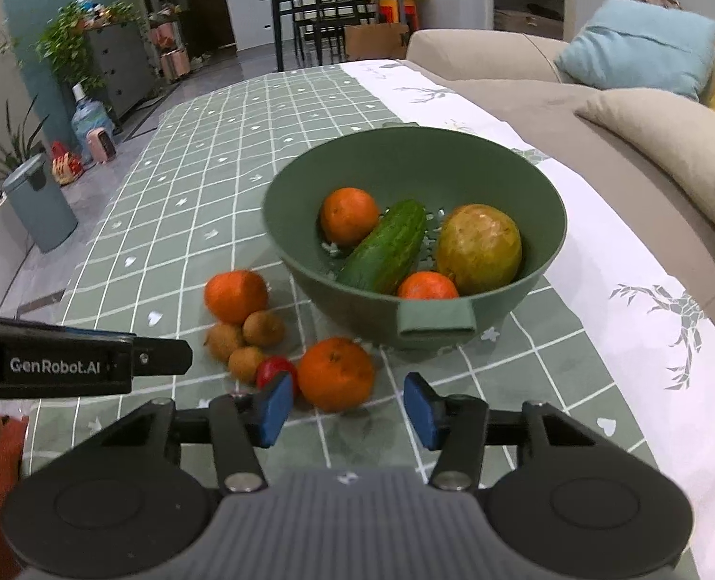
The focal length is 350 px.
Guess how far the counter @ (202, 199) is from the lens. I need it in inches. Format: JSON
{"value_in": 15.2}
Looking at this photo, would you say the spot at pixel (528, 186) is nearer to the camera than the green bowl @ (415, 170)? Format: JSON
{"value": true}
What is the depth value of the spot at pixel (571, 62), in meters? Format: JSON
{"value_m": 0.691}
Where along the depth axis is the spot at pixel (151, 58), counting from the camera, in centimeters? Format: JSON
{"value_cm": 297.6}
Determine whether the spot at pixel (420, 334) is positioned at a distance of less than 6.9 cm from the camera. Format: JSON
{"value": false}
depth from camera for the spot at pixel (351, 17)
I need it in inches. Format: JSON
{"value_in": 89.7}
